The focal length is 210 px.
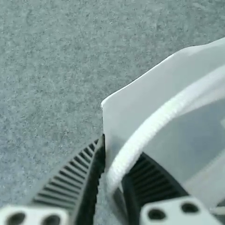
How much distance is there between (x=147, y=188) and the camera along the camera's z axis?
0.288 feet

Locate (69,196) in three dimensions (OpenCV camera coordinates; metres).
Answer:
(-0.017, 0.033, 0.083)

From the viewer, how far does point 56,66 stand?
355mm

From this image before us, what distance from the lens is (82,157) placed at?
10.8 centimetres

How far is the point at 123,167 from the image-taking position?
0.098 metres

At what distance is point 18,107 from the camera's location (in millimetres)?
341

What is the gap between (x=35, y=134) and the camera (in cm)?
32.1

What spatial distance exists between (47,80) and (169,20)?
221mm

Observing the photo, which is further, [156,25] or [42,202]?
[156,25]

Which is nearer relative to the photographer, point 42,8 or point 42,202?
point 42,202

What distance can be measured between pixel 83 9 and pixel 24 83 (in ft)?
0.544

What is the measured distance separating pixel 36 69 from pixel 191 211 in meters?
0.339

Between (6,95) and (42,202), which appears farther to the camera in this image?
(6,95)

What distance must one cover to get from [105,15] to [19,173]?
0.287 metres

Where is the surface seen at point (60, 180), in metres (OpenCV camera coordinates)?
(-0.022, 0.029, 0.091)

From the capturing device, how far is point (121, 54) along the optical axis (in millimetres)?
339

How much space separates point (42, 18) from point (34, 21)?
0.056 ft

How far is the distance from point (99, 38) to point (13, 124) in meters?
0.192

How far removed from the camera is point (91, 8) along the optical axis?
1.263ft

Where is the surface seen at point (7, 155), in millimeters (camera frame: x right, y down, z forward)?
(-152, 62, 318)

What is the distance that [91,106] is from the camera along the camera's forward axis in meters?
0.318
